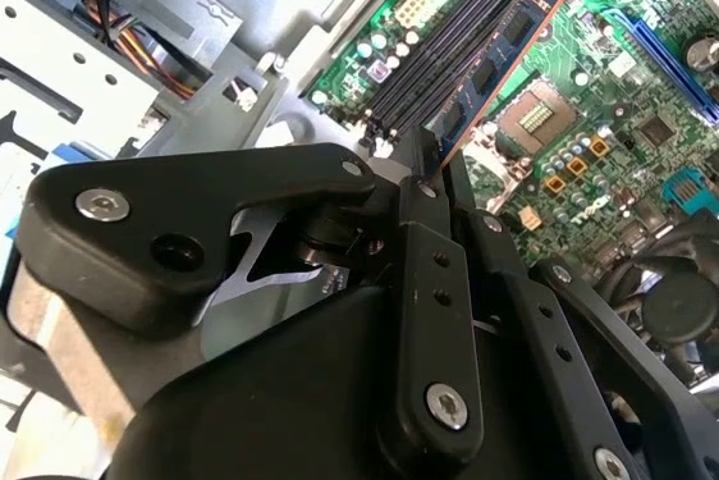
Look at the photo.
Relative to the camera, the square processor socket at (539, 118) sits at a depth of 322 mm.
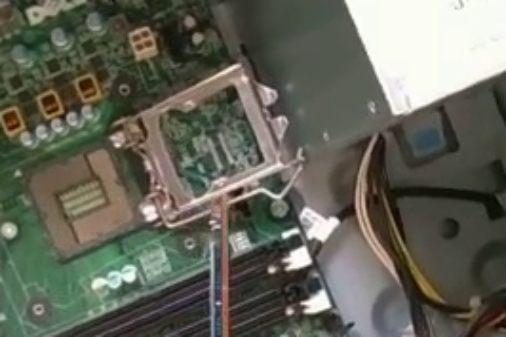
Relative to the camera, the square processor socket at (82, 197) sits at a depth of 340 mm.
